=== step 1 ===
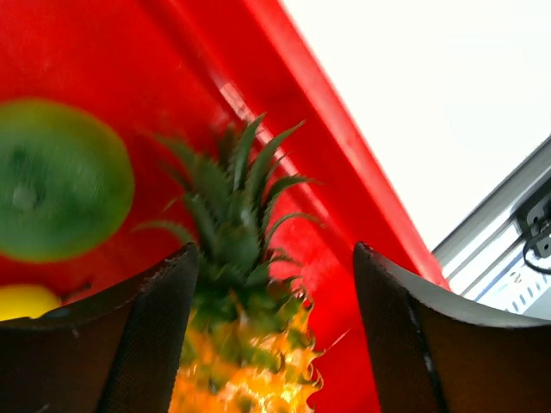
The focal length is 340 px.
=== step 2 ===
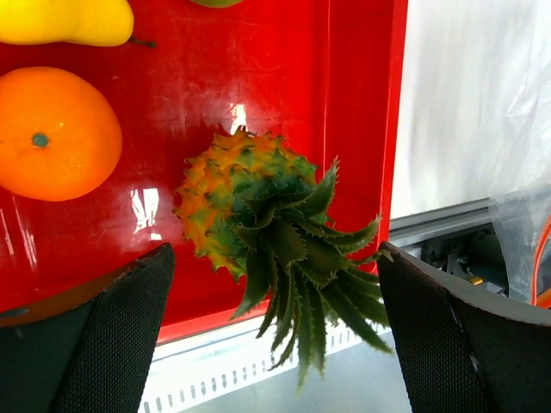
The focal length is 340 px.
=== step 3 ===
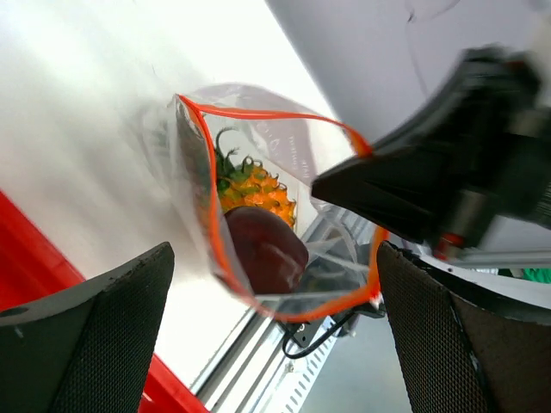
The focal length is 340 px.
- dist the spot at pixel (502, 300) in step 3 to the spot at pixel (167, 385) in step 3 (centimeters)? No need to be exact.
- 27 cm.
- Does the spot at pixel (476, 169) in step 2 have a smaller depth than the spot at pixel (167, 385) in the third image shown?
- No.
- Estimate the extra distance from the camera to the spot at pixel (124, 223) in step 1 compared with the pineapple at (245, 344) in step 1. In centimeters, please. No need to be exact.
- 5 cm.
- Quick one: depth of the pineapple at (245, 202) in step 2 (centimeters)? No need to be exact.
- 16 cm.
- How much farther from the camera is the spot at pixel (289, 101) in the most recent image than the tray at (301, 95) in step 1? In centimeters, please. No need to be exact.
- 38 cm.
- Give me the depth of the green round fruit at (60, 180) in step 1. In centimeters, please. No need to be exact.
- 14 cm.
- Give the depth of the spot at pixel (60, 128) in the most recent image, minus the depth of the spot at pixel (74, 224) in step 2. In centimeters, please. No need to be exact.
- 7 cm.
